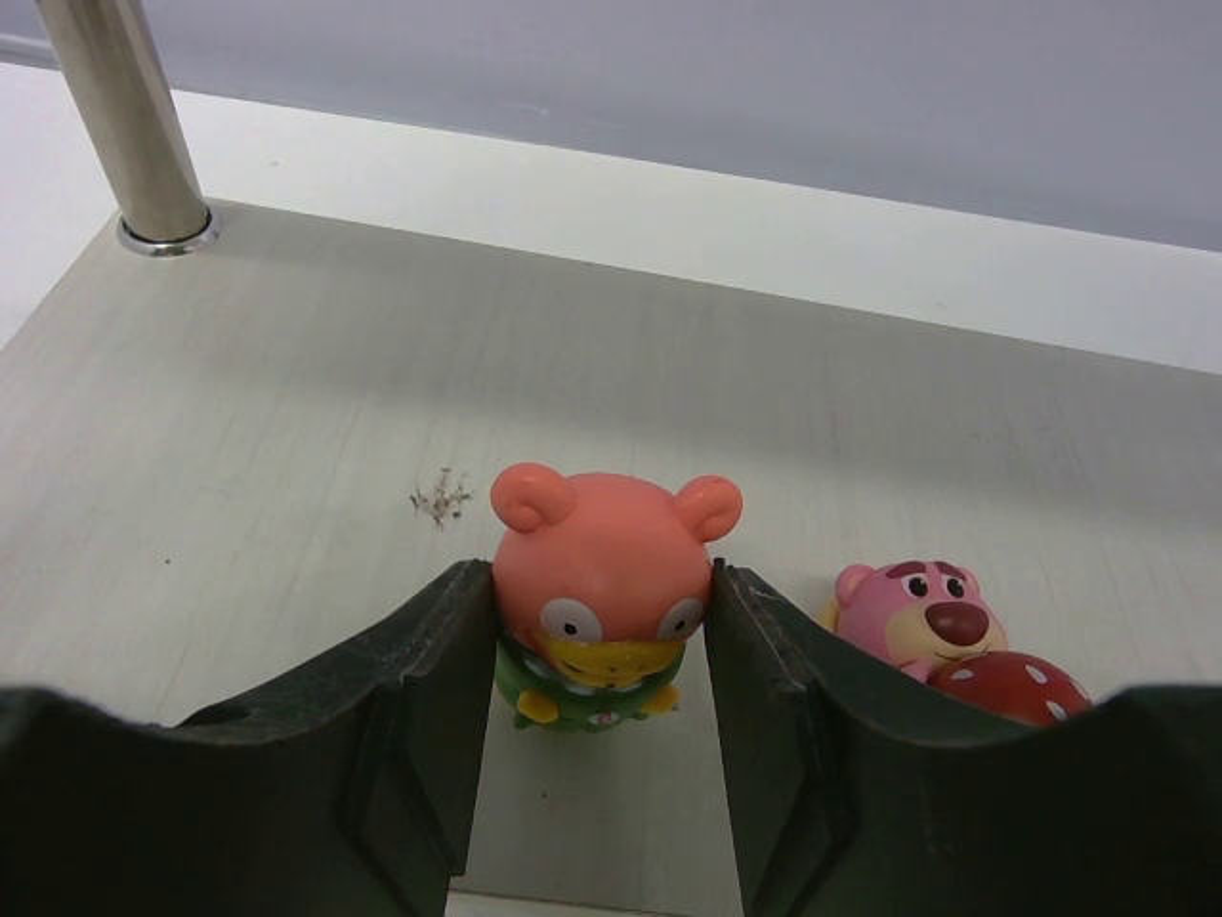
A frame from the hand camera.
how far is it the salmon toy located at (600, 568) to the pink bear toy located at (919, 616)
0.073m
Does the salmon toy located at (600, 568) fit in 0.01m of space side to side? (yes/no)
no
